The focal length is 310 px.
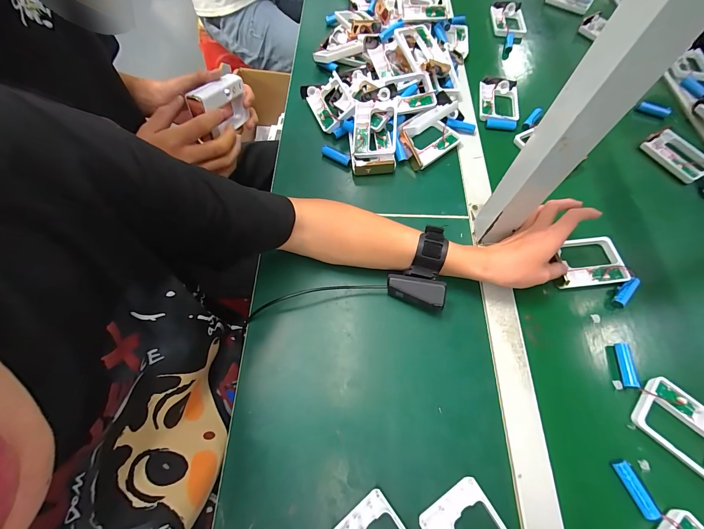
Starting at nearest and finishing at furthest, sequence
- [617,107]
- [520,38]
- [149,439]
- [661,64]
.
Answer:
[661,64], [617,107], [149,439], [520,38]

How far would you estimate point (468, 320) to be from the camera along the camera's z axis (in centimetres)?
38.9

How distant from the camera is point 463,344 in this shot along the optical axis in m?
0.374

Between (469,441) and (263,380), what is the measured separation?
234 millimetres

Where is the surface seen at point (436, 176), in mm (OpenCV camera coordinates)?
(134, -140, 490)

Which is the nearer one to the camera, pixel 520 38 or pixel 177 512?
pixel 177 512

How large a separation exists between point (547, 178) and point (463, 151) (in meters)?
0.224

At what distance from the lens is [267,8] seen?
1.048 metres

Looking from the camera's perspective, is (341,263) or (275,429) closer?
(275,429)

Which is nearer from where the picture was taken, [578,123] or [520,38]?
[578,123]

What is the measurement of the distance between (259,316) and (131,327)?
15.9cm

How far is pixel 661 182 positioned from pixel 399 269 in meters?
0.522

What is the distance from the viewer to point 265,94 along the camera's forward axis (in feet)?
3.853

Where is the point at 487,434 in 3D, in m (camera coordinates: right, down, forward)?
(0.143, 0.179, 0.325)

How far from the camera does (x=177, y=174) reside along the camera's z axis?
25.7 cm

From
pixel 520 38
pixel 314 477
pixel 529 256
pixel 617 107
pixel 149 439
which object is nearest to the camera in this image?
pixel 617 107

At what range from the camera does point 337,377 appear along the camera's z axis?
0.354m

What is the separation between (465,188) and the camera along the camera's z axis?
0.471 meters

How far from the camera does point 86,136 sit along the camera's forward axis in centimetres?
19.2

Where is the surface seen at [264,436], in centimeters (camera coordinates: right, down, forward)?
(-9.5, 18.5, 33.2)

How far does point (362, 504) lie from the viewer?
299mm

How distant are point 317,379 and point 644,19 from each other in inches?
15.55

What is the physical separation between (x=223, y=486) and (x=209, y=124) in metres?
0.410
